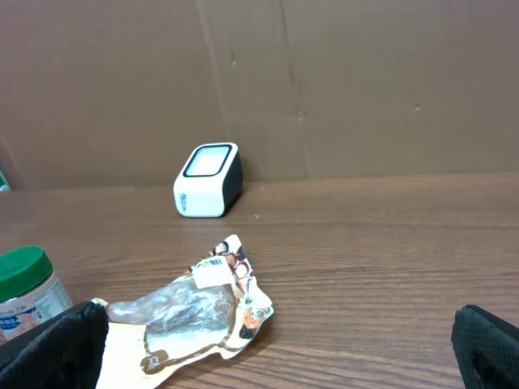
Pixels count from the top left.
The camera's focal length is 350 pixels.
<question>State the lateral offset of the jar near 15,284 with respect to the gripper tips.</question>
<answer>Left: 10.5 in</answer>
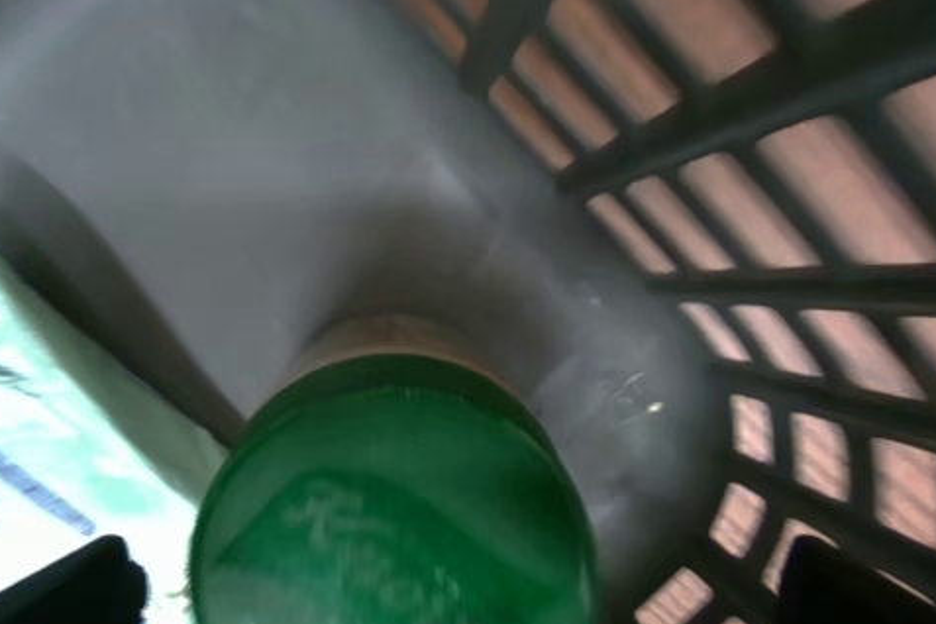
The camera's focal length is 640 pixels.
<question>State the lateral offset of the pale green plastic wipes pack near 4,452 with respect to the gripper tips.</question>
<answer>Left: 4.0 in</answer>
